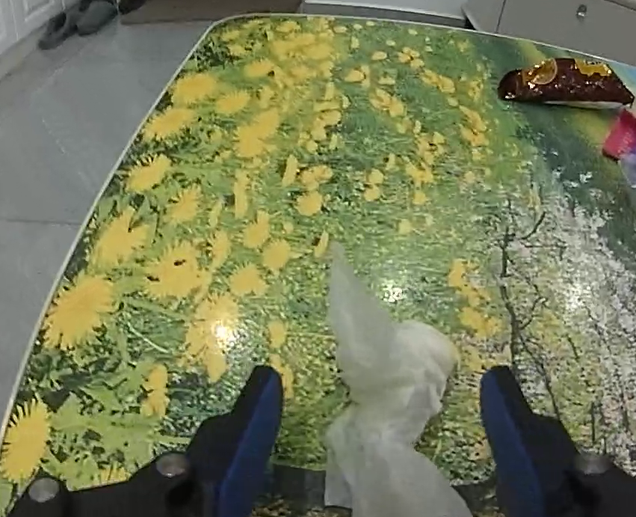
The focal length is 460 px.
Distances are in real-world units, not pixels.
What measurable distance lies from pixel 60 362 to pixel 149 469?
0.304 ft

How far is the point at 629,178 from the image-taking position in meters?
0.200

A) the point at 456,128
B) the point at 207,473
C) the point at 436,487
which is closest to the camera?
the point at 207,473

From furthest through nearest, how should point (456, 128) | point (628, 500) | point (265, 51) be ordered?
point (265, 51) > point (456, 128) > point (628, 500)

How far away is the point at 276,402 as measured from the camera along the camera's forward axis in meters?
0.109

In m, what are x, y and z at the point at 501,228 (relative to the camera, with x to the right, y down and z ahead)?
(0.082, -0.014, 0.196)

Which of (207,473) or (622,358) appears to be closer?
(207,473)

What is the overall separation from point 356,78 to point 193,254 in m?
0.176

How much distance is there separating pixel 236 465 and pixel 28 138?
1340 mm

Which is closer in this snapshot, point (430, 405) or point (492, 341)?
point (430, 405)

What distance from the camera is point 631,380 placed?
0.141 m

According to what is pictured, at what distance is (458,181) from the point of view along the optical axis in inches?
8.55

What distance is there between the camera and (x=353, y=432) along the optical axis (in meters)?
0.129

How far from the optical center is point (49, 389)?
5.48 inches

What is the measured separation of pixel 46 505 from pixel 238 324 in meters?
0.101

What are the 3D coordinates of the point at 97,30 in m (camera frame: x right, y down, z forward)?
(-0.992, -0.968, 1.653)

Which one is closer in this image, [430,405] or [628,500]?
[628,500]

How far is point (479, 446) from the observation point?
0.423 ft

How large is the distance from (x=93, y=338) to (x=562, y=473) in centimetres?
15.4

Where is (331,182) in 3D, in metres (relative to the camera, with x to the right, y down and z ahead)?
(0.006, -0.035, 0.214)

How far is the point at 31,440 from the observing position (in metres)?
0.126

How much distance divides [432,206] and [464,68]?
170 mm

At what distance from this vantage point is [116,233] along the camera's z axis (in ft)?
0.622
